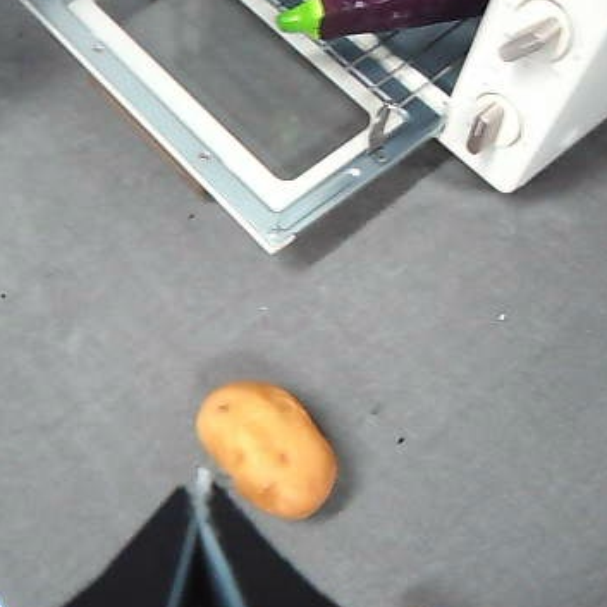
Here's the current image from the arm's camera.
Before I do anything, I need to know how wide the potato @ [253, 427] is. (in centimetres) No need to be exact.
6 centimetres
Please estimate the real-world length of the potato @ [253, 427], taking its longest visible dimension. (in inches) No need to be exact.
3 inches
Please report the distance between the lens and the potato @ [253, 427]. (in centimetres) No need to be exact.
44 centimetres
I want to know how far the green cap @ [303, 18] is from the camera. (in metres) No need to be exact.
0.50 metres
